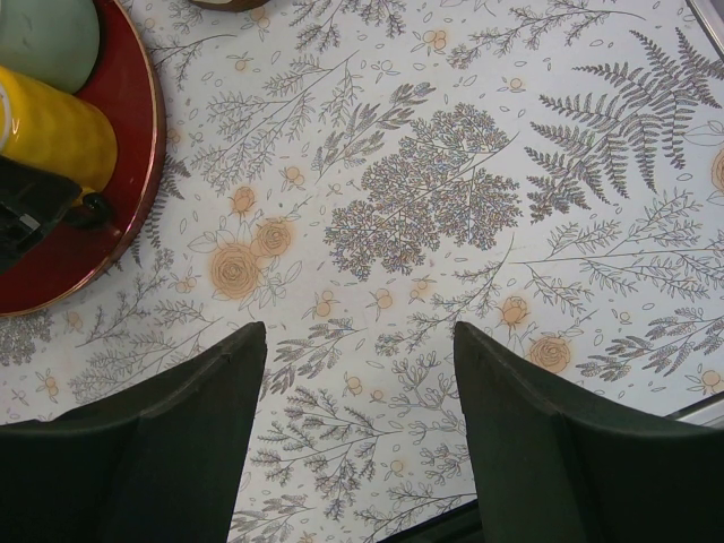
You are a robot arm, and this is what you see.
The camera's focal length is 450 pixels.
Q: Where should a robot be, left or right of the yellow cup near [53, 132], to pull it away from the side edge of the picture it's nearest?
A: Right
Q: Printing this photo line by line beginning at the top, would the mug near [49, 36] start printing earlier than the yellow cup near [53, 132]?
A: Yes
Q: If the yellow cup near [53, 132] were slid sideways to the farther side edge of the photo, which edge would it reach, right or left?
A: Right
